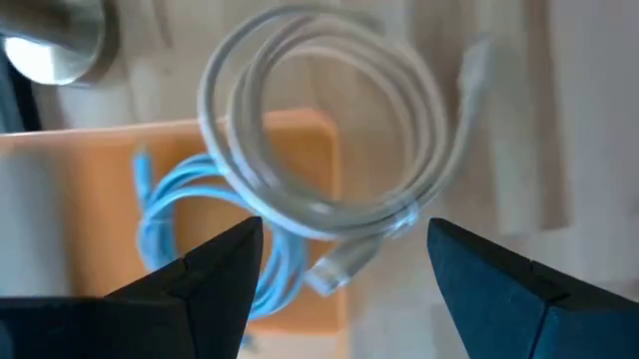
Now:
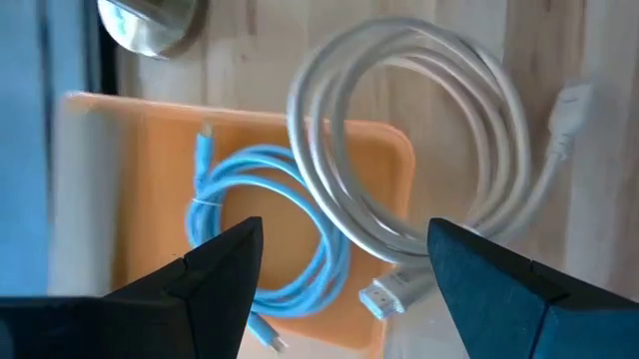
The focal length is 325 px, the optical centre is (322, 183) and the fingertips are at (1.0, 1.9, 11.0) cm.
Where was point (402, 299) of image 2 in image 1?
[348, 269]
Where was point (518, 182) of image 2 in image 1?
[439, 144]
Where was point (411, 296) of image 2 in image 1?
[356, 265]
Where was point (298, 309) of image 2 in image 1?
[265, 308]
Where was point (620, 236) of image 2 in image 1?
[542, 177]
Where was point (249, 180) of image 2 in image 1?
[194, 192]
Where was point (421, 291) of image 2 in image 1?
[365, 258]
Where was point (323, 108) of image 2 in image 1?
[240, 104]
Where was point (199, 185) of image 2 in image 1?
[144, 206]
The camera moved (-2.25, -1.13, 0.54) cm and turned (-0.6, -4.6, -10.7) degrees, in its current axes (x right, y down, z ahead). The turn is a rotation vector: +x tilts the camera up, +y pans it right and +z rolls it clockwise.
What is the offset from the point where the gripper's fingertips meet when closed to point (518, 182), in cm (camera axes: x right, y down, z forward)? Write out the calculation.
Match in image 1: (439, 144)
Lens distortion: small
Corrected for the turn = (439, 144) rotated by (0.6, 4.6, 10.7) degrees = (475, 165)
Shift in x = 475 - 518 = -43 px
Pixels from centre = 475 - 322 = 153 px
Depth = (focal length * move right - pixels from centre * move ahead) / shift = (325 * (-2.25) - 153 * 0.54) / (-43) = (-731.25 - 82.62) / (-43) = -813.87 / (-43) = 18.9 cm
Right of the camera ≈ 11.6 cm
Down from the camera ≈ 0.0 cm
From the fingertips = (right, down, depth) - fingertips = (11.6, 0.0, 18.9) - (1.0, 1.9, 11.0) = (10.6, -1.9, 7.9) cm
Would closing now pinch that exact spot? no
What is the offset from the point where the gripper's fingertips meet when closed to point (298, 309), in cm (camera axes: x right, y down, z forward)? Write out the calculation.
Match in image 1: (265, 308)
Lens distortion: small
Corrected for the turn = (265, 308) rotated by (0.6, 4.6, 10.7) degrees = (270, 292)
Shift in x = 270 - 298 = -28 px
Pixels from centre = 270 - 322 = -52 px
Depth = (focal length * move right - pixels from centre * move ahead) / shift = (325 * (-2.25) - (-52) * 0.54) / (-28) = (-731.25 - (-28.08)) / (-28) = -703.17 / (-28) = 25.1 cm
Right of the camera = (x - centre x) * depth / focal length = (298 - 322) * 25.1 / 325 = -1.9 cm
Down from the camera = (y - centre y) * depth / focal length = (309 - 183) * 25.1 / 325 = 9.7 cm
From the fingertips = (right, down, depth) - fingertips = (-1.9, 9.7, 25.1) - (1.0, 1.9, 11.0) = (-2.9, 7.8, 14.1) cm
Would closing now pinch that exact spot? no
